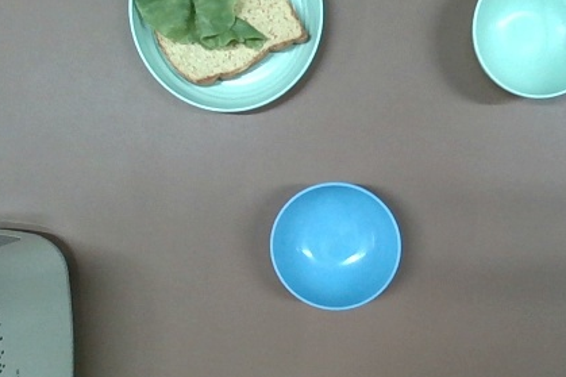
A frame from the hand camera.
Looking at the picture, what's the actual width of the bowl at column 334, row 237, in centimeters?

Around 13.9cm across.

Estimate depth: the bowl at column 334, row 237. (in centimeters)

It's 58.7cm away.

